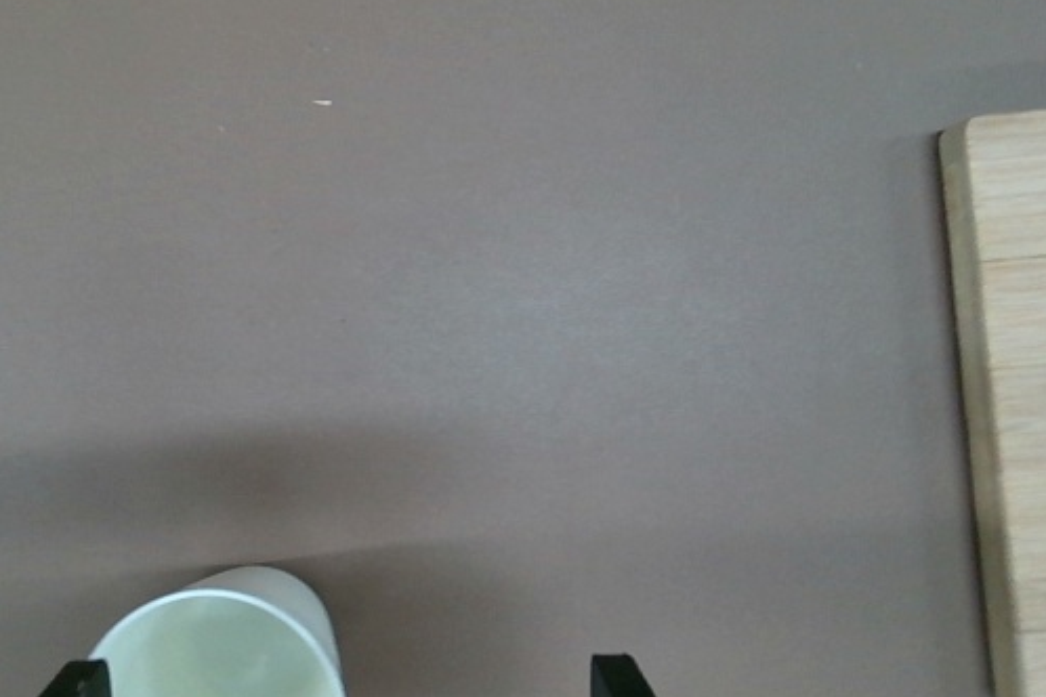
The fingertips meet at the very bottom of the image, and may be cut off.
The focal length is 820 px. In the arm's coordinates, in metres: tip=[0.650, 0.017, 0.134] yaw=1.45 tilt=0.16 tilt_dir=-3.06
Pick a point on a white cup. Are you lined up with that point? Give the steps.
White cup: at (223, 668)
Where the gripper would land: (383, 549)
Error right in the image ≈ -0.059 m
Error up in the image ≈ -0.043 m
Image right, in the arm's axes = (cos(yaw), sin(yaw)) = (cos(1.45), sin(1.45)) = (0.121, 0.993)
Image up, in the arm's axes = (-sin(yaw), cos(yaw)) = (-0.993, 0.121)
Move = error right × image right + error up × image up = -0.059 × (0.121, 0.993) + (-0.043) × (-0.993, 0.121) = (0.036, -0.064) m
Goal = tip + move = (0.650, 0.017) + (0.036, -0.064) = (0.686, -0.047) m
Distance to move = √(0.036² + (-0.064)²) = 0.073 m
Lined up (within 0.02 m)? 0.073 ≥ 0.02, so no
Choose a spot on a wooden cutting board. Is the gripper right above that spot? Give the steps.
Wooden cutting board: at (1002, 160)
Where the gripper would land: (383, 549)
Error right in the image ≈ 0.222 m
Error up in the image ≈ 0.138 m
Image right, in the arm's axes = (cos(yaw), sin(yaw)) = (cos(1.45), sin(1.45)) = (0.121, 0.993)
Image up, in the arm's axes = (-sin(yaw), cos(yaw)) = (-0.993, 0.121)
Move = error right × image right + error up × image up = 0.222 × (0.121, 0.993) + 0.138 × (-0.993, 0.121) = (-0.110, 0.237) m
Goal = tip + move = (0.650, 0.017) + (-0.110, 0.237) = (0.540, 0.254) m
Distance to move = √((-0.110)² + 0.237²) = 0.261 m
Lined up (within 0.02 m)? 0.261 ≥ 0.02, so no
